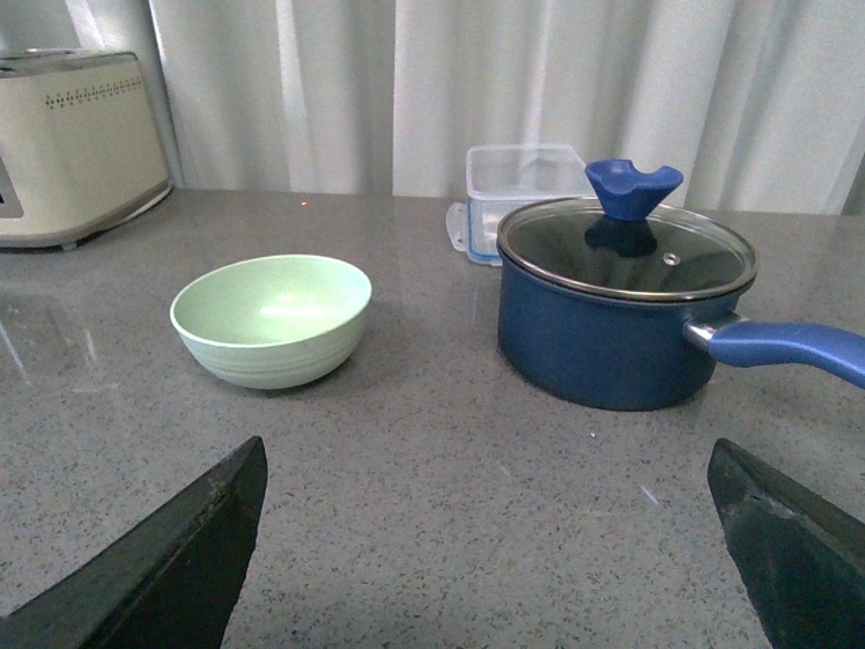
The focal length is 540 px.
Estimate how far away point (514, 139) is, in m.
0.70
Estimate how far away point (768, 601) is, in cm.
8.5
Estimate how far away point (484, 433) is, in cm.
32.9
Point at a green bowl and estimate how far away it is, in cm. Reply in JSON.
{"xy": [272, 323], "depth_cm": 41.9}
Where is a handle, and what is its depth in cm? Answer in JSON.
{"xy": [629, 192], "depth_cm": 32.3}
